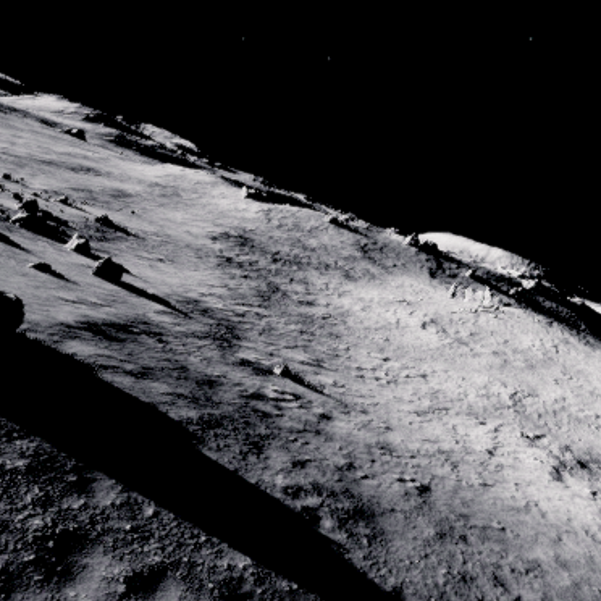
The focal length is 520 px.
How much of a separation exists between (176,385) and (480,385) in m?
27.4

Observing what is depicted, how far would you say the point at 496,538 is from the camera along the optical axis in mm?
12899

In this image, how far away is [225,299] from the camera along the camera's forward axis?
129 ft

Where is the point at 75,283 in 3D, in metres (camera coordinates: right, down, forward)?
(-9.36, -0.87, 23.78)

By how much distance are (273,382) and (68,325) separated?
7.16m

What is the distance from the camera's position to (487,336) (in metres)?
53.6

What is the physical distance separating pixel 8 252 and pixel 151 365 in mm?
13788

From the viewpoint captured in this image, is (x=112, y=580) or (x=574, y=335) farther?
(x=574, y=335)

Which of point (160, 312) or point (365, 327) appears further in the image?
point (365, 327)

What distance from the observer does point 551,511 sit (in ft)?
54.0

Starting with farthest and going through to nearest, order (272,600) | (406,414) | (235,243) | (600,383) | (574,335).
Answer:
(235,243) > (574,335) > (600,383) > (406,414) > (272,600)

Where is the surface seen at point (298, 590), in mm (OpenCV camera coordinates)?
(48, 4096, 8098)

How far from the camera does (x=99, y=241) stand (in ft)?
145

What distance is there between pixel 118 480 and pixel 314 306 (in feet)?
135

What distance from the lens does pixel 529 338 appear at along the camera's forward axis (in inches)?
2149

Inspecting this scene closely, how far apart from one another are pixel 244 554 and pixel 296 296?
4336 cm

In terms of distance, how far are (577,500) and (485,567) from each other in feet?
32.6

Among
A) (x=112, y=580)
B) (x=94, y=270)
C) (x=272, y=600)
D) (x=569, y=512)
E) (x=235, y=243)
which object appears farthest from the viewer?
(x=235, y=243)

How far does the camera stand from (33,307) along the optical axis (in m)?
16.3

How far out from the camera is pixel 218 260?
56.1 metres

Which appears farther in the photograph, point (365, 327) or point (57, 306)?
point (365, 327)

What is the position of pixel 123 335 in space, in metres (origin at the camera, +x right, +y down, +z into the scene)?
(-5.39, 0.98, 17.54)

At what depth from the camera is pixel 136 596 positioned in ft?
22.1
